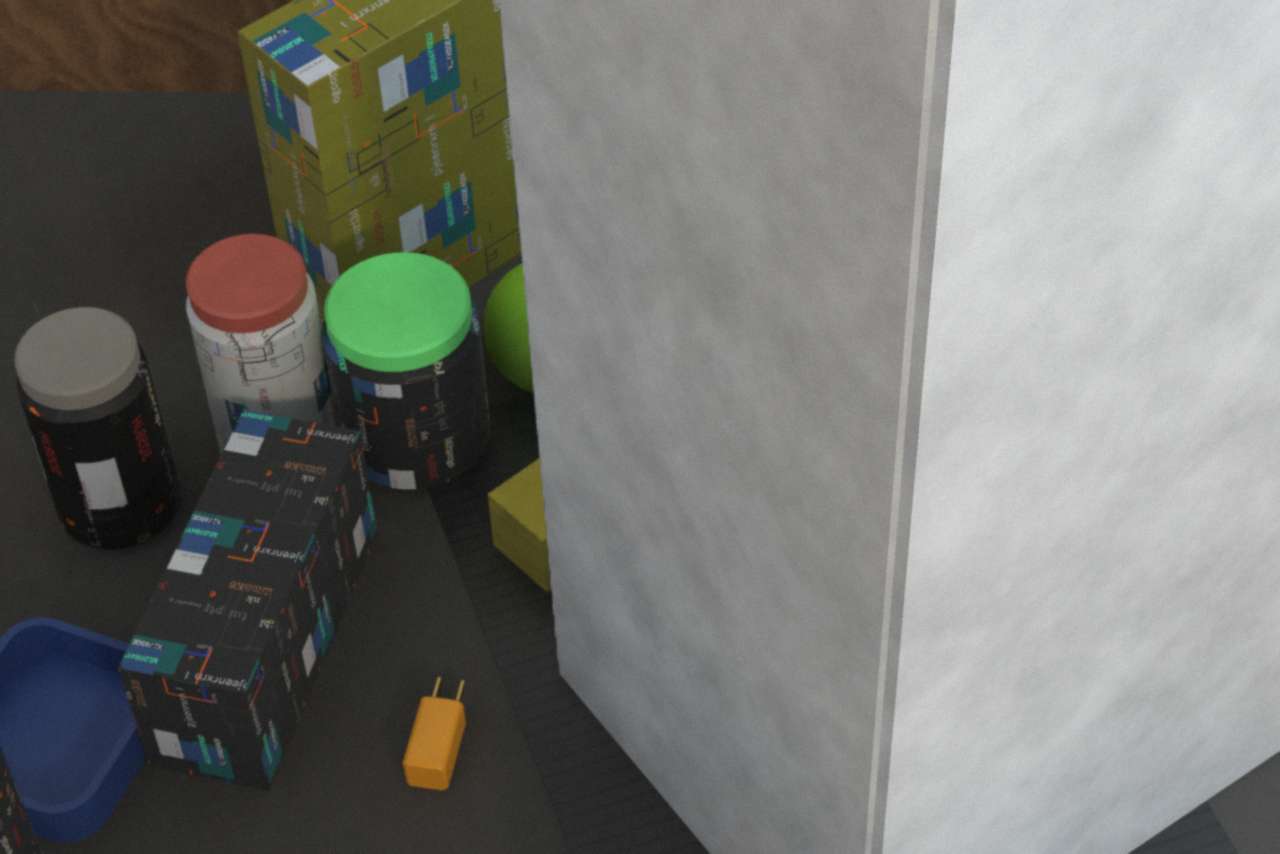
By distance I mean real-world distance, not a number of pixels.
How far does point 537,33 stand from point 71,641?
0.519 meters

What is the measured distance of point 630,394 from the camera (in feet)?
3.453

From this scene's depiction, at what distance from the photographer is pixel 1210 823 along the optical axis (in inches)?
49.14

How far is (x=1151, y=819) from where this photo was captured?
1227 millimetres

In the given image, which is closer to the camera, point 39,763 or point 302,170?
point 39,763

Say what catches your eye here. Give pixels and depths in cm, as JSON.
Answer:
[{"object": "box", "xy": [385, 132], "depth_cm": 137.9}]

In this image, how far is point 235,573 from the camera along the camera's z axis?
49.62 inches

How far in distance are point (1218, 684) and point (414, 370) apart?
1.488 feet

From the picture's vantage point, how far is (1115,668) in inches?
42.63

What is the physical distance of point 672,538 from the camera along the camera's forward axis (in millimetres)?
1088

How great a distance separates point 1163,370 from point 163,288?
76.8cm

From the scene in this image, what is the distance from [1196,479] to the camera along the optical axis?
1010mm

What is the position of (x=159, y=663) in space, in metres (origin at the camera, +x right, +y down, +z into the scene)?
(-0.237, 0.117, 1.224)

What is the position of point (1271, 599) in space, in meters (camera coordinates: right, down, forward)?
(0.290, 0.079, 1.139)

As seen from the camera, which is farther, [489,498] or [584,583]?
[489,498]

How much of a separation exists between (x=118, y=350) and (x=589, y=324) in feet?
1.163

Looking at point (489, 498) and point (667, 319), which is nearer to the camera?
point (667, 319)

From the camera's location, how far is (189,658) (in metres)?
1.226
